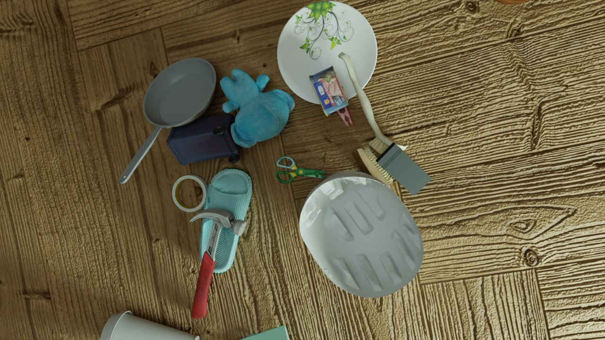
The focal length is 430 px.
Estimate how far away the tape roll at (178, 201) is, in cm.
110.5
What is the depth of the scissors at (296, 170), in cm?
104.7
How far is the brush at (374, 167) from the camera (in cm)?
99.4
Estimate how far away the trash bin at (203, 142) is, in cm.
103.5
